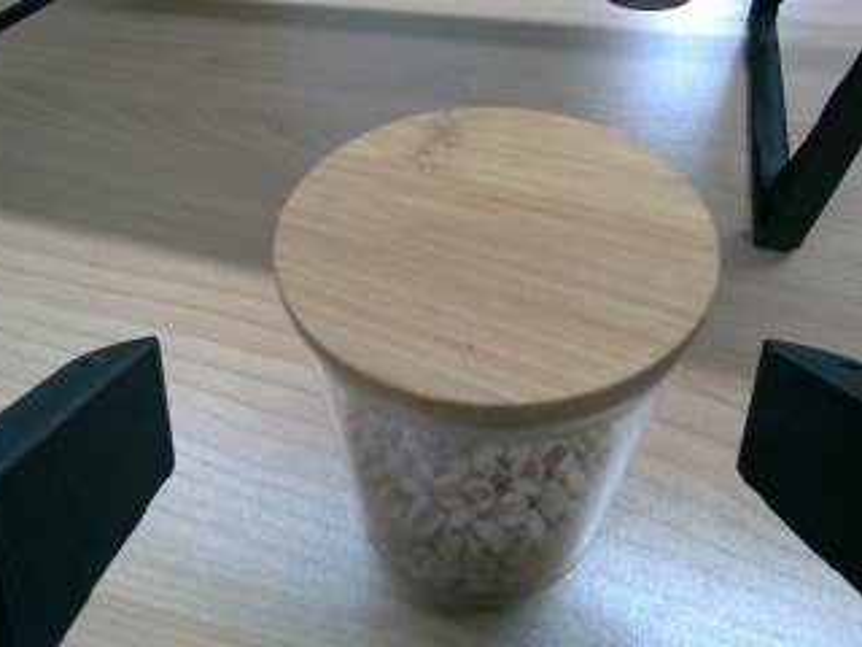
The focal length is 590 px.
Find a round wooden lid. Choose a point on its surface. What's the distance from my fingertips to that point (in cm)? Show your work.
Where the fingertips would meet: at (447, 358), depth: about 11.2 cm
Round wooden lid: at (499, 243), depth: about 10.6 cm
Forward = object depth - fingertip depth = 10.6 - 11.2 = -0.6 cm
Right of the fingertips: about 0.9 cm
Down from the fingertips: about -2.1 cm
Total distance = sqrt(forward^2 + right^2 + down^2) = sqrt((-0.6)^2 + 0.9^2 + (-2.1)^2) = 2.4 cm
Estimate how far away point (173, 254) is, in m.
0.244
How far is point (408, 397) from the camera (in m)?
0.090
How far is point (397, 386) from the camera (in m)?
0.089
